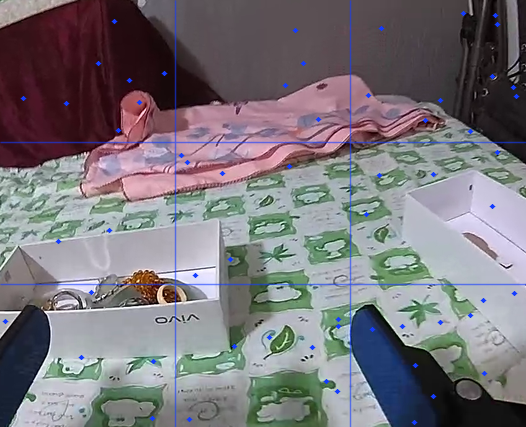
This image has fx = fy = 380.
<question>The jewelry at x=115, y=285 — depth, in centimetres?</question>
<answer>roughly 27.8 centimeters</answer>
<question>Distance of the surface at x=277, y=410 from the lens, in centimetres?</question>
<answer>roughly 18.9 centimeters</answer>
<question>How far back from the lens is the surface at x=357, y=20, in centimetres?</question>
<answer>roughly 74.9 centimeters</answer>
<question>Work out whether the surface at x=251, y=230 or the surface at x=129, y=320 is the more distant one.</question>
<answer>the surface at x=251, y=230</answer>
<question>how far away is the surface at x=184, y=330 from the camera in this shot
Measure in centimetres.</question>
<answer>roughly 22.2 centimeters</answer>
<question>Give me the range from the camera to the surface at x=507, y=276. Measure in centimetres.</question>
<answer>roughly 20.0 centimeters</answer>
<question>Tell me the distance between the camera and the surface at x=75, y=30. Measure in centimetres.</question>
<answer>roughly 54.2 centimeters</answer>
